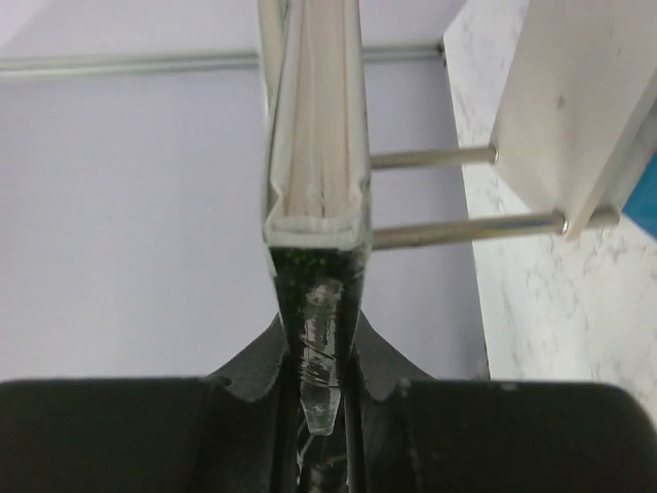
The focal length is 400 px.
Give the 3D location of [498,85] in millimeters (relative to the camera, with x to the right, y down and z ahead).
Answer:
(279, -262, 645)

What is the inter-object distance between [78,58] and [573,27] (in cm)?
82.8

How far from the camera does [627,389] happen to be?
460 mm

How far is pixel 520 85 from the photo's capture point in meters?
0.49

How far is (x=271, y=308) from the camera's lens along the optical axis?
810 mm

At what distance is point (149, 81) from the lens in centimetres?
81.1

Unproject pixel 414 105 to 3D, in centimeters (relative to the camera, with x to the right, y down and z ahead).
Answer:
(19.4, -31.3, 88.3)

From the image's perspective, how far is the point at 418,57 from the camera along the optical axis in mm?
884

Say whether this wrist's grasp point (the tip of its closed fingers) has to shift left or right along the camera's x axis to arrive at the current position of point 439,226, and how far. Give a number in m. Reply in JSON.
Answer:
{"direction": "right", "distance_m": 0.122}

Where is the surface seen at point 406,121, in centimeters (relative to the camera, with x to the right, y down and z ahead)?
(17.4, -27.5, 87.7)

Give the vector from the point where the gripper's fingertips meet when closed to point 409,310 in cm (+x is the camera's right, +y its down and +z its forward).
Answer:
(17.6, 11.3, 69.7)

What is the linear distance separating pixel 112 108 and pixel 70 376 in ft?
1.74

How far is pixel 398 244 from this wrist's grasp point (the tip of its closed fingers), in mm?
280

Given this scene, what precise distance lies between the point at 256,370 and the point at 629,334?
20.45 inches

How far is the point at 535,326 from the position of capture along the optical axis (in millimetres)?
620

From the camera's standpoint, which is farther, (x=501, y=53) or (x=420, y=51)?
(x=420, y=51)

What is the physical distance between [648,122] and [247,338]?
0.70 metres

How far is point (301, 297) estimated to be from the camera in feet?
0.23

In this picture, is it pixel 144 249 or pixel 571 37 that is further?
pixel 144 249

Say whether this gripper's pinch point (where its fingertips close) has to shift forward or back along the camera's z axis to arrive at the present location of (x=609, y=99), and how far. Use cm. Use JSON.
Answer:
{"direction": "forward", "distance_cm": 21.8}

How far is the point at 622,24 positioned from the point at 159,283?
780 mm

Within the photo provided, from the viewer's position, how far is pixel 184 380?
35 mm

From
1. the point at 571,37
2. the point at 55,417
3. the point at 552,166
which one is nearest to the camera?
the point at 55,417

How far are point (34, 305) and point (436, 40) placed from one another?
97.9 centimetres

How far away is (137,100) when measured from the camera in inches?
31.72

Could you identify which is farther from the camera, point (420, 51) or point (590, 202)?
point (420, 51)

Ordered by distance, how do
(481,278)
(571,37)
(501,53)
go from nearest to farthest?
(571,37), (501,53), (481,278)
